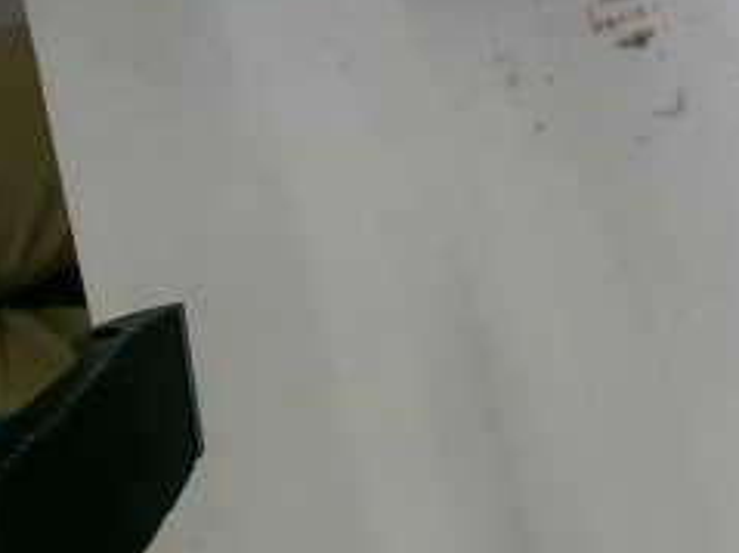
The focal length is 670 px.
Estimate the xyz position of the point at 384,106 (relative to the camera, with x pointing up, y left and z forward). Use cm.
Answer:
(6.8, -0.7, 27.0)

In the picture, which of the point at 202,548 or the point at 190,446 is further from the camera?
the point at 202,548

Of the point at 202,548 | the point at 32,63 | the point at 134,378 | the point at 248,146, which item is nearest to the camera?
the point at 134,378

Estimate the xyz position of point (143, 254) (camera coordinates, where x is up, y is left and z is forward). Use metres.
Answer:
(0.008, 0.086, 0.270)

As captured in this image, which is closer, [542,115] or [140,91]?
[542,115]

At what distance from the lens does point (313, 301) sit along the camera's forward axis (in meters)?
0.257

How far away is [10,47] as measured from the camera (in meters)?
0.456

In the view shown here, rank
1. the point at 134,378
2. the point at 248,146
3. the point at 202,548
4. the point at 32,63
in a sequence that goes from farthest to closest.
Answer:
the point at 32,63
the point at 248,146
the point at 202,548
the point at 134,378

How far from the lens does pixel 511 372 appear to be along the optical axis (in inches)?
9.49

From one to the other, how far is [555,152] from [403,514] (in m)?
0.147

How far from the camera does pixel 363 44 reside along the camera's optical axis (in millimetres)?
277

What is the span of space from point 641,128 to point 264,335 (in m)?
0.166

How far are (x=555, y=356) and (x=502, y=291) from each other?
0.101ft

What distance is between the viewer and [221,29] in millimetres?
286

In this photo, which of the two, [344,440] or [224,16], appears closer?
[344,440]

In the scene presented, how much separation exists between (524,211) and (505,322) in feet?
0.144

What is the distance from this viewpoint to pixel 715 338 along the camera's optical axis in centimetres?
23.4

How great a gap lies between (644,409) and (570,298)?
0.048m

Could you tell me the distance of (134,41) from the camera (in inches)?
11.42

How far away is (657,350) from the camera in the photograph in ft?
0.773

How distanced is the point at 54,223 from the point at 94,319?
22.8 cm

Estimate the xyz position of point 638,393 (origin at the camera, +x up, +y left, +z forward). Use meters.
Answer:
(-0.043, -0.097, 0.233)

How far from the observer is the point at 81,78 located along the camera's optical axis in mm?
289
